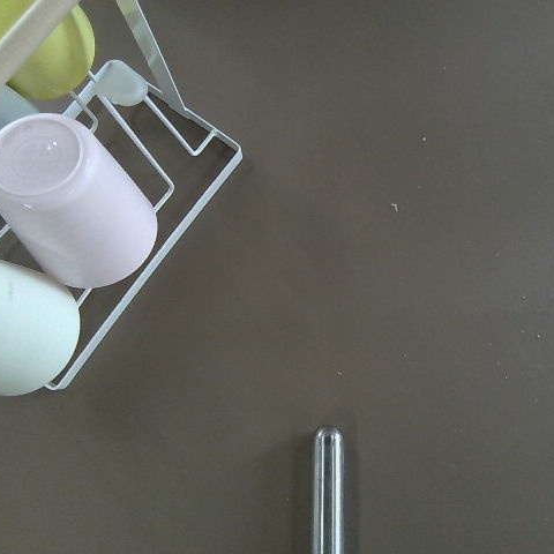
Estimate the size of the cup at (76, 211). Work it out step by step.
Physical span ~ 10.0 cm
Edges: (8, 125), (128, 275)
Apparent span = sqrt((128 - 8)**2 + (275 - 125)**2) = 192 px
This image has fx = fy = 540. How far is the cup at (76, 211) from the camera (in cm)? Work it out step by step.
Distance from the camera = focal length * physical span / apparent span = 540 * 10.0 / 192 = 28.1 cm
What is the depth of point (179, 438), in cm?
39.5
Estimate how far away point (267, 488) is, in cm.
39.0
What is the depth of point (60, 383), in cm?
39.1
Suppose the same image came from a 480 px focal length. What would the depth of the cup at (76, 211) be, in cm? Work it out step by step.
Distance from the camera = focal length * physical span / apparent span = 480 * 10.0 / 192 = 25.0 cm
